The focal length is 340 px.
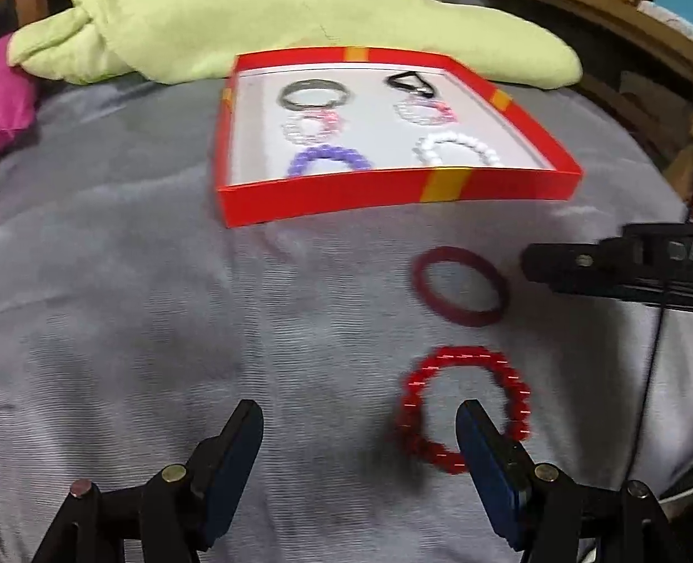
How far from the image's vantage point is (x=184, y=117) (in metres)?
0.288

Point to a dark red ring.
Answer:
(460, 285)

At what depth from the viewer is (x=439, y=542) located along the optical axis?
10.6 centimetres

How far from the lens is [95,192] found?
21.9 cm

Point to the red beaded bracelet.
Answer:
(414, 404)

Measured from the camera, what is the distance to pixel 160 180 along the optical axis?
0.743 feet

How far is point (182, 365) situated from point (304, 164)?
150 millimetres

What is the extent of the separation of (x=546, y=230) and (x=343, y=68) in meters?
0.294

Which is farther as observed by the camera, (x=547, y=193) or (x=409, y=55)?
(x=409, y=55)

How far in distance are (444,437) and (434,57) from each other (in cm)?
43.0

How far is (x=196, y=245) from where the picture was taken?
7.27 inches

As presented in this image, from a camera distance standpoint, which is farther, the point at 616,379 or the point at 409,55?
the point at 409,55

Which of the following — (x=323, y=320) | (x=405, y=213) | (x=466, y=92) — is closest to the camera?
(x=323, y=320)

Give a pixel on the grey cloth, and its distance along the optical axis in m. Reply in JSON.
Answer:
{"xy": [134, 297], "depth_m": 0.161}

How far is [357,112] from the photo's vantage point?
0.275 metres

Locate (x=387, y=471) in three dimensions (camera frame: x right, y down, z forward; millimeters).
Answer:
(17, 77, 123)

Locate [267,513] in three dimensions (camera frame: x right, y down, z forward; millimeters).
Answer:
(-33, 91, 110)

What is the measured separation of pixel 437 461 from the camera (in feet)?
0.400

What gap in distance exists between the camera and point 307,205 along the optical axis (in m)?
0.193

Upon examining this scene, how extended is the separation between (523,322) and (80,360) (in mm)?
238
